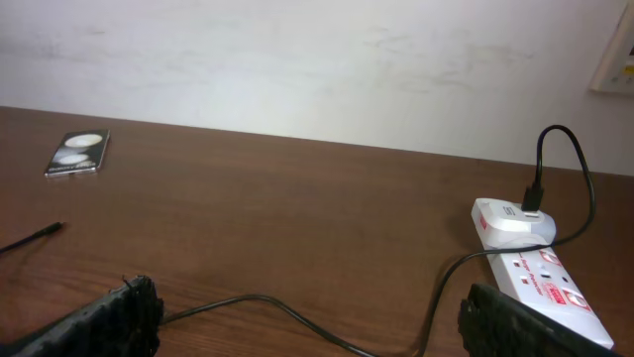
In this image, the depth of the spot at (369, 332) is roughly 274 millimeters.
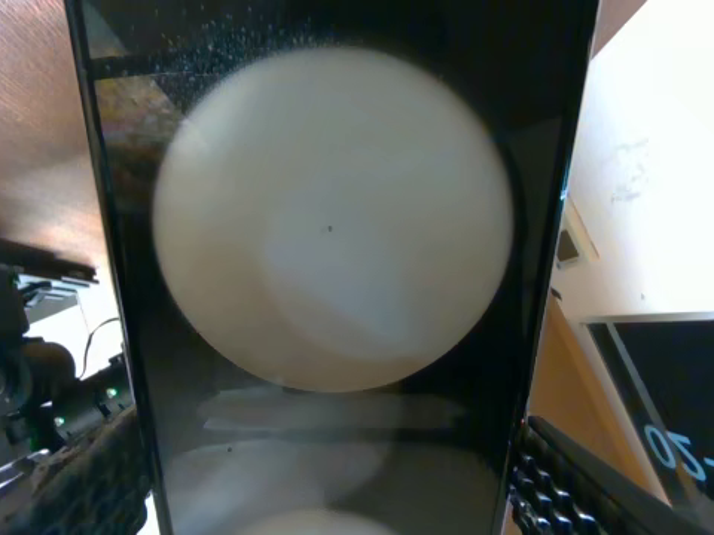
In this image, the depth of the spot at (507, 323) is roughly 85 millimeters.
